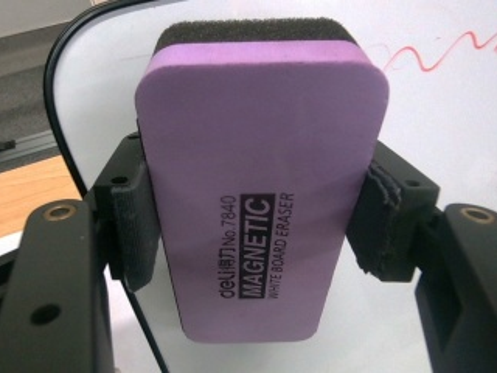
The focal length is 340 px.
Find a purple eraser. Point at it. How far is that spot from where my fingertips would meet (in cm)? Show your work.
Where the fingertips would meet: pixel (241, 172), depth ≈ 10.8 cm
Purple eraser: pixel (260, 179), depth ≈ 9.1 cm
Forward = object depth - fingertip depth = 9.1 - 10.8 = -1.7 cm
Right of the fingertips ≈ 0.4 cm
Down from the fingertips ≈ 0.3 cm
Total distance = sqrt(forward^2 + right^2 + down^2) = sqrt((-1.7)^2 + 0.4^2 + 0.3^2) = 1.8 cm
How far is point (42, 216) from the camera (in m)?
0.07
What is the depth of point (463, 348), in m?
0.06
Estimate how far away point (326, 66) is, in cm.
7.4
